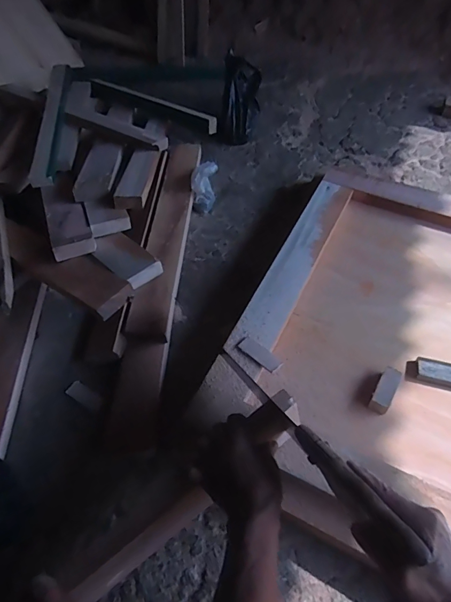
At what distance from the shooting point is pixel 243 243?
3.270 ft

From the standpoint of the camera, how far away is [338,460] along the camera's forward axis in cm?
42.6

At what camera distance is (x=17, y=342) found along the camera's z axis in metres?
0.805

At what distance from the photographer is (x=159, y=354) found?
2.483 feet

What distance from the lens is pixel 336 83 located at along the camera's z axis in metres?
1.405

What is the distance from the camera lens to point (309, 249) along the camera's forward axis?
0.845 metres

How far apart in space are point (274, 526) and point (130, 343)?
44.3 centimetres

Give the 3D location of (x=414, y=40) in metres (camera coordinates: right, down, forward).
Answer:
(0.706, -0.973, 1.515)

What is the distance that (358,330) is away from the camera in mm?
763

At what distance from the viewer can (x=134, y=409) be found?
2.309ft

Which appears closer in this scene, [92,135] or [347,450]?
[347,450]

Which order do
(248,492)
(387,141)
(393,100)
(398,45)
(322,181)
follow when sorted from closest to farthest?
(248,492) < (322,181) < (387,141) < (393,100) < (398,45)

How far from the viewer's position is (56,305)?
862mm

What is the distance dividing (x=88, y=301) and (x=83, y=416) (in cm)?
20.7

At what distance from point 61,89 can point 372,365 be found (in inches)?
44.27

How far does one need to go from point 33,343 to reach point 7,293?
0.133m

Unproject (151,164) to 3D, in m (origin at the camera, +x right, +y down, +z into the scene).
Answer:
(-0.183, -0.337, 1.004)

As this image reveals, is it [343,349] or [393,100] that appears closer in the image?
[343,349]

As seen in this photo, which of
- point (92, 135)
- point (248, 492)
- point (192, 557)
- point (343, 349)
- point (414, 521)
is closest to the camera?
point (414, 521)

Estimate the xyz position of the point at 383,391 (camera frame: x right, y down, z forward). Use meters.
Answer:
(0.259, 0.147, 0.662)

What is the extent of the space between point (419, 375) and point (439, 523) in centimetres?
35.8

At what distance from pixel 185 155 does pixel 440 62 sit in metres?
1.077

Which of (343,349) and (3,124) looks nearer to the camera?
(343,349)
